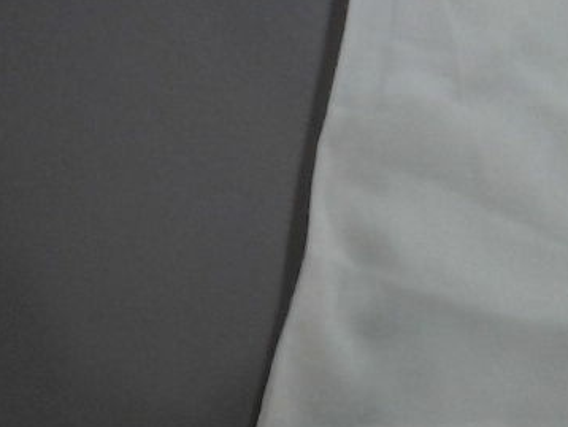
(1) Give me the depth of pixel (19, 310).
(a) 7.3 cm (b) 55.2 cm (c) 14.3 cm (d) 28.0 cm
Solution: c
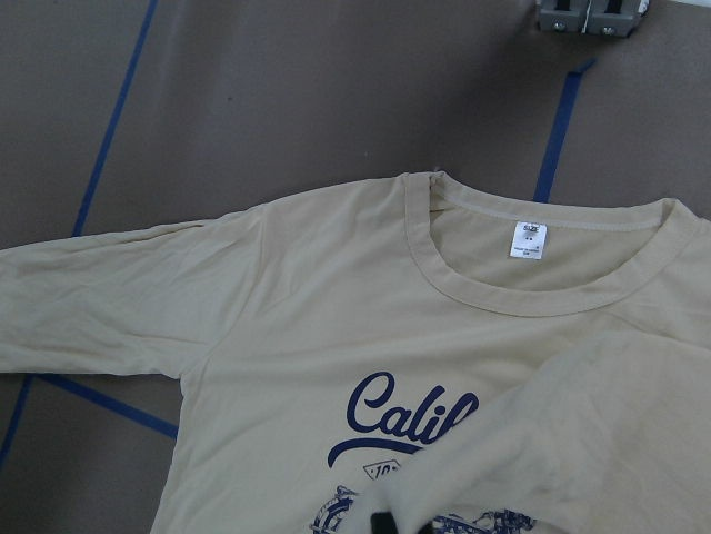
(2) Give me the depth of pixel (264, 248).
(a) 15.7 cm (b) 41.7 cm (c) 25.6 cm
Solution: b
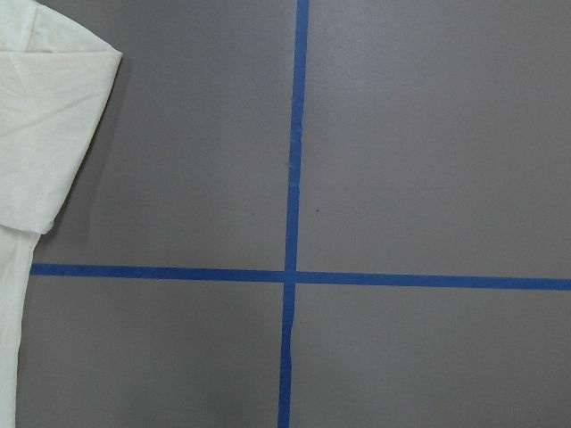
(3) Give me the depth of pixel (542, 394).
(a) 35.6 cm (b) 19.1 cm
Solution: a
